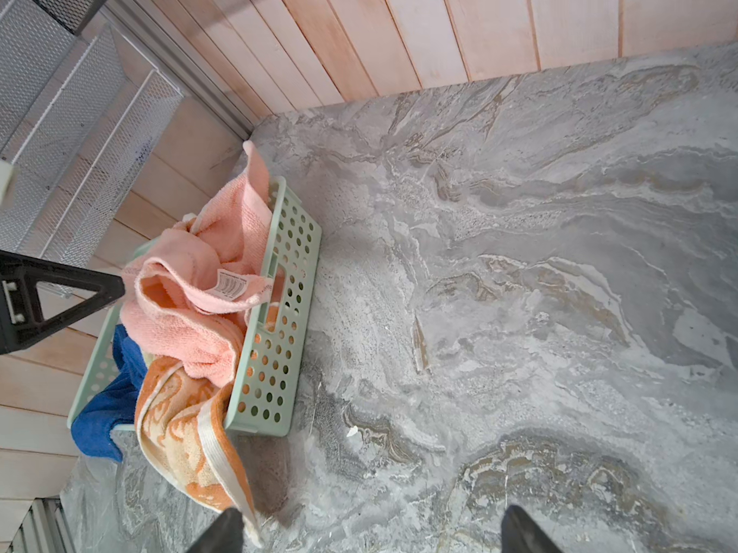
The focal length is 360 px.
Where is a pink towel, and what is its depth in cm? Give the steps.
Position in the image: (183, 313)
Opposite edges: (165, 355), (255, 150)
Span in pixels = √((255 − 165)² + (355 − 150)²) = 224 px
Physical span ≈ 21.4 cm
Depth = focal length × physical span / span in pixels = 360 × 21.4 / 224 = 34.4 cm
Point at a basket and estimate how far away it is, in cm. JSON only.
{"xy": [273, 342], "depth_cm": 35.4}
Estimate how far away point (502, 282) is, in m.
0.298
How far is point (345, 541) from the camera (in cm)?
29.2
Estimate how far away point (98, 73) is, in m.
0.497
